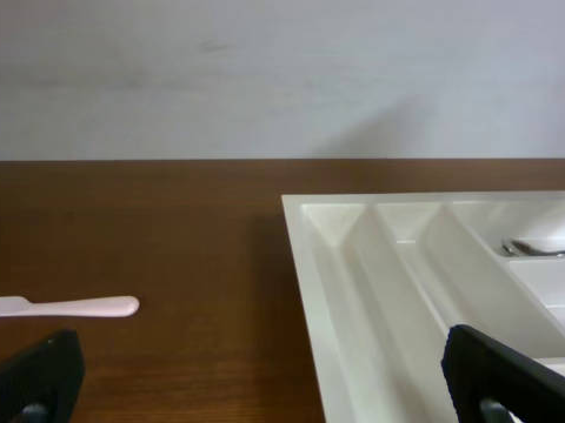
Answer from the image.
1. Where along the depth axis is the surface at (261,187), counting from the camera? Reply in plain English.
The estimated depth of the surface at (261,187) from the camera is 53.2 cm.
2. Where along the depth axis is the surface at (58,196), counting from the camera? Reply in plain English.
The estimated depth of the surface at (58,196) from the camera is 48.6 cm.
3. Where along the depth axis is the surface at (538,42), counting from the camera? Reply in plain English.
The estimated depth of the surface at (538,42) from the camera is 56.8 cm.
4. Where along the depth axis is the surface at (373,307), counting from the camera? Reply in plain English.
The estimated depth of the surface at (373,307) from the camera is 34.9 cm.
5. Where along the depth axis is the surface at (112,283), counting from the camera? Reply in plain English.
The estimated depth of the surface at (112,283) from the camera is 35.4 cm.
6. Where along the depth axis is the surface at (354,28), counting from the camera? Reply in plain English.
The estimated depth of the surface at (354,28) from the camera is 53.4 cm.
